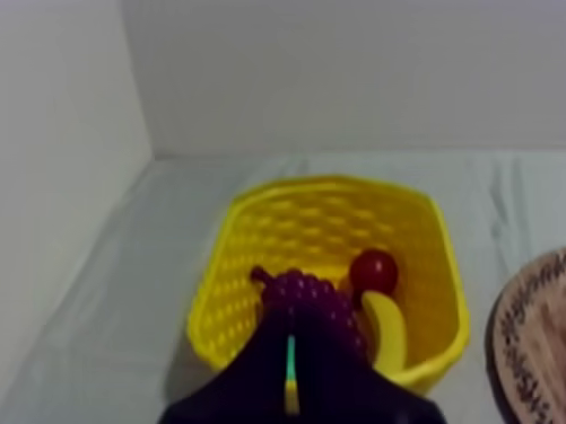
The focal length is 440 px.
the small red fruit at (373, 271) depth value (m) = 0.42
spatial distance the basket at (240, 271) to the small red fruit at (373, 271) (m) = 0.13
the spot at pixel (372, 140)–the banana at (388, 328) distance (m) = 0.42
